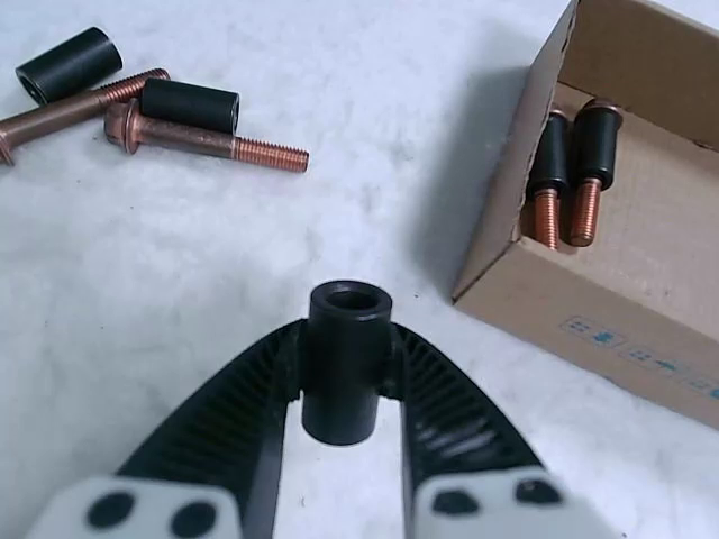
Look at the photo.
1. What's the range from the camera to the upright black sleeve seen at (349, 372)? A rough figure will do. Tell me briefly.
12 cm.
2. What's the range from the camera to point (163, 414)? A rough figure will do. Tell me briefly.
15 cm.
3. What's the range from the camera to point (507, 392)? A rough figure will do. Tell me briefly.
18 cm.
4. What's the range from the camera to point (493, 273)? A rough figure will do. Tell me briefly.
16 cm.
5. What's the range from the camera to point (662, 352)? A rough figure will do. Tell me briefly.
16 cm.
6. What's the range from the camera to point (601, 202)? A rough figure will do. Tell me briefly.
23 cm.
